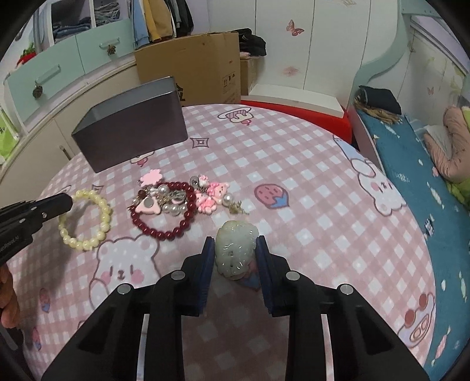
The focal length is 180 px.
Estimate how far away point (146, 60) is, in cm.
60.5
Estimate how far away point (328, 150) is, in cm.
19.6
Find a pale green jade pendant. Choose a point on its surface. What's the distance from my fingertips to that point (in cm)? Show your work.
Where the fingertips would meet: at (237, 246), depth ≈ 12.9 cm
Pale green jade pendant: at (235, 252), depth ≈ 12.0 cm
Forward = object depth - fingertip depth = 12.0 - 12.9 = -0.9 cm
Right of the fingertips ≈ -0.1 cm
Down from the fingertips ≈ 0.2 cm
Distance = sqrt(forward^2 + right^2 + down^2) = sqrt((-0.9)^2 + (-0.1)^2 + 0.2^2) = 0.9 cm
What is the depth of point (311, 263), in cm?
11.9
